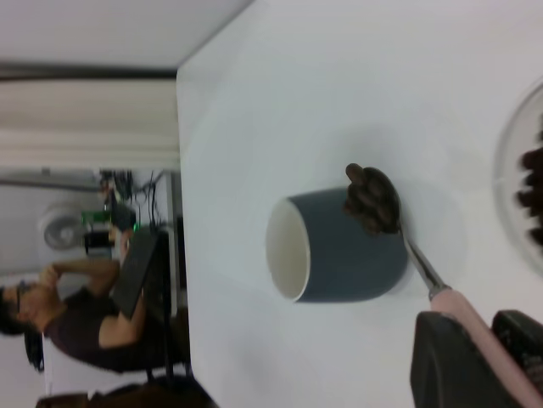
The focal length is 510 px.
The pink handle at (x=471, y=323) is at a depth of 12.0 centimeters.
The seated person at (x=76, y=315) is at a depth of 205.7 centimeters.
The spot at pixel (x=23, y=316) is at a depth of 217.4 centimeters.
